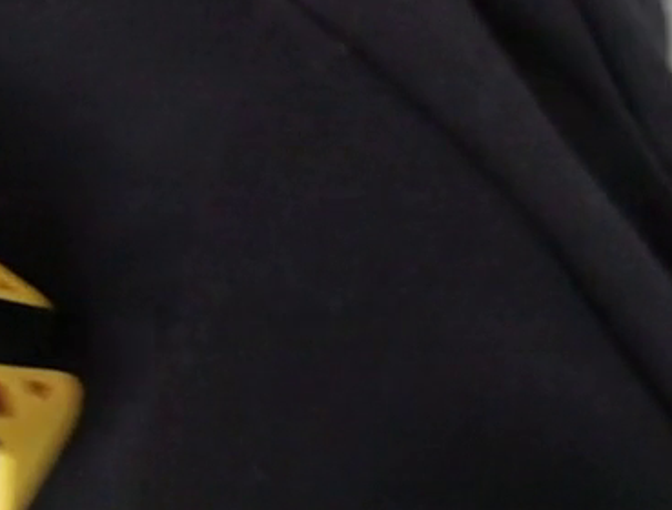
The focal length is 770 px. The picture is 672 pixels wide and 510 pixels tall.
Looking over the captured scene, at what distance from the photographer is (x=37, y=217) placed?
19.4cm

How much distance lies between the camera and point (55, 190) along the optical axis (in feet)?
0.63

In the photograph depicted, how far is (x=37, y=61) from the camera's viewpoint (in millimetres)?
188

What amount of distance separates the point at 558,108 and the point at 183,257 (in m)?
0.11

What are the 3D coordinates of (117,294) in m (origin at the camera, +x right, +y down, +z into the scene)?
(-0.058, 0.010, 0.198)

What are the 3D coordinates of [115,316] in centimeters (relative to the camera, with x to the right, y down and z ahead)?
(-5.8, 1.6, 19.8)

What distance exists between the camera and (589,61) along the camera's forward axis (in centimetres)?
19.0

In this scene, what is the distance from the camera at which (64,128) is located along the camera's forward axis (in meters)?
0.19

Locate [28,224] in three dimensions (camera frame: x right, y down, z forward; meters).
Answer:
(-0.082, -0.009, 0.194)

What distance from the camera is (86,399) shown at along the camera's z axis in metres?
0.20

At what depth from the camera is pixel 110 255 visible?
7.72 inches

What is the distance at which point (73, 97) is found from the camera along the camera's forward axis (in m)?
0.19

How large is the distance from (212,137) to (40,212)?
0.05 metres

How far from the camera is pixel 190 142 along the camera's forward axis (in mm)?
193

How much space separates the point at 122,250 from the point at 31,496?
0.08m
